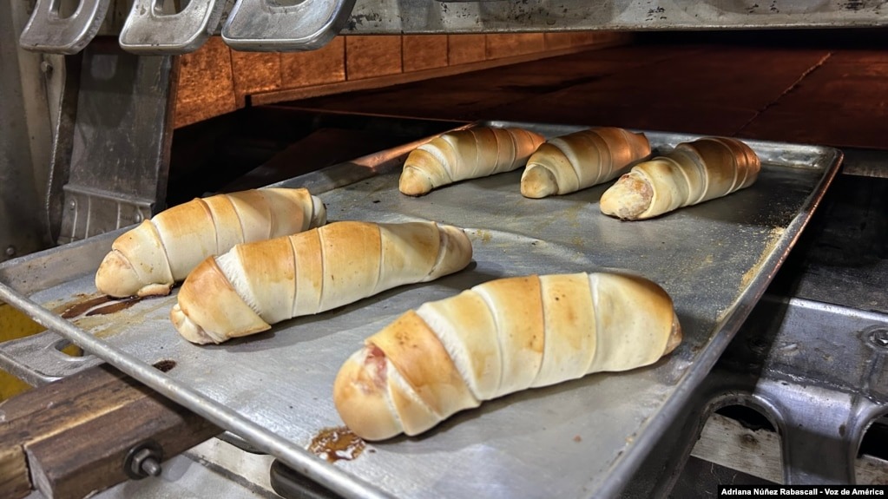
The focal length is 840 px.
Planning a pinch grasp on the baked bread roll at 501,347: how wide is it? In inches, please. Just the number. -> 3.3
Planning a pinch grasp on the metal bracket at 119,141: how wide is it? In inches, please. Just the number. -> 5.1
How far back from the lens is the metal bracket at 119,141? In inches, please. Just the number. -> 44.8
How long is the baked bread roll at 501,347 in reality? In inches, please. Just the number. -> 10.6
